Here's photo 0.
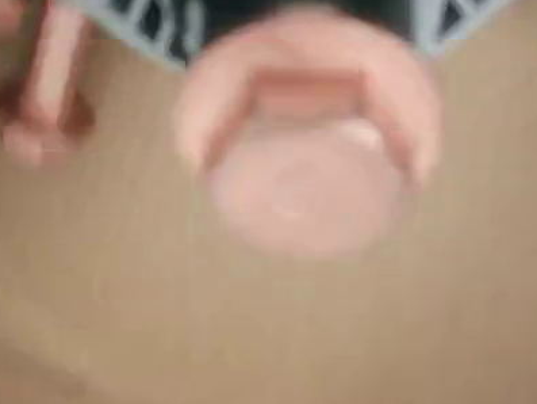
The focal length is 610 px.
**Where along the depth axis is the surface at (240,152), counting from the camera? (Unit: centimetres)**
8.4

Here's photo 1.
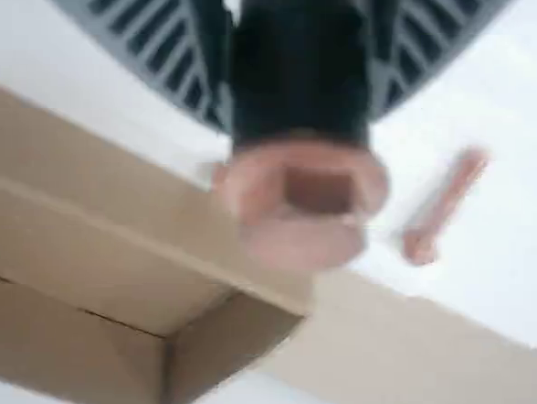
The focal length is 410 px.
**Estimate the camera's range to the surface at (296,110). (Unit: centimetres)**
10.5

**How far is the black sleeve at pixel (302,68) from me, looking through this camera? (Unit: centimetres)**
10.8

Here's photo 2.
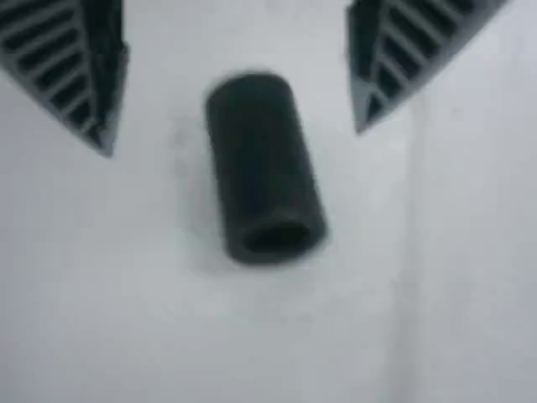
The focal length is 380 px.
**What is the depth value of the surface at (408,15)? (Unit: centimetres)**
6.5

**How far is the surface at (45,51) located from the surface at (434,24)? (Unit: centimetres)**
7.1

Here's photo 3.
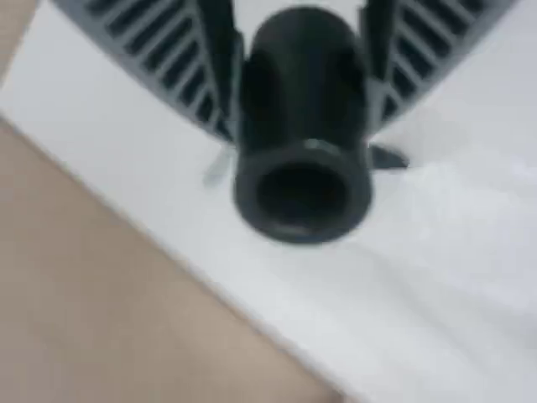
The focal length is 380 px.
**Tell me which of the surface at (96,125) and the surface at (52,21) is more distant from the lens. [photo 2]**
surface at (96,125)

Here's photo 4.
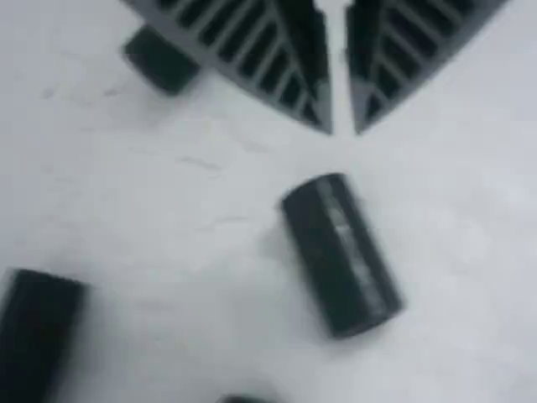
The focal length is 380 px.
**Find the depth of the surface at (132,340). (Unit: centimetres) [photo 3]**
30.1

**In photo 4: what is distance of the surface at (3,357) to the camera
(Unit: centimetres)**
16.9

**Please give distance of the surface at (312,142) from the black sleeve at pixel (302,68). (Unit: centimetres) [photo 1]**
2.1

